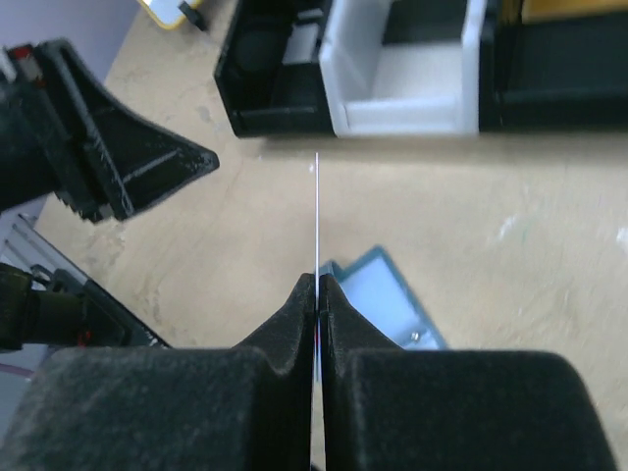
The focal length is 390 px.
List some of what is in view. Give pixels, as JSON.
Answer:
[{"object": "card", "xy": [317, 211]}]

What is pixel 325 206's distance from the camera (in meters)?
0.36

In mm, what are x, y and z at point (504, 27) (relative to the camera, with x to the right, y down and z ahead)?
(128, -147, 264)

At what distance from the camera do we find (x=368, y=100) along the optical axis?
1.181 ft

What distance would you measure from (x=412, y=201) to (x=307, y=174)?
11.2 cm

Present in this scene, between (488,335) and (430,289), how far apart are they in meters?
0.05

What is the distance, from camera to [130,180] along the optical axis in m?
0.23

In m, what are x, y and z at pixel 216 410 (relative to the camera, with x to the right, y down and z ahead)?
(-0.008, 0.014, 0.031)

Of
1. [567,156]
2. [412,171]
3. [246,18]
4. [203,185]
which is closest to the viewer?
[567,156]

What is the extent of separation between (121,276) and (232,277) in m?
0.18

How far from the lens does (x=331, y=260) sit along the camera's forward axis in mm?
335

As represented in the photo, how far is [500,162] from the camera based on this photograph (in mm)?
295

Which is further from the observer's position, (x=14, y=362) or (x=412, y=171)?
(x=14, y=362)

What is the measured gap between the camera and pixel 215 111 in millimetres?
470

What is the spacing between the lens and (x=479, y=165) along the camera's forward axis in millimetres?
302

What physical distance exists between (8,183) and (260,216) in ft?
0.73

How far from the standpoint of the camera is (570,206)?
265mm

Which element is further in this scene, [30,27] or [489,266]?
[30,27]
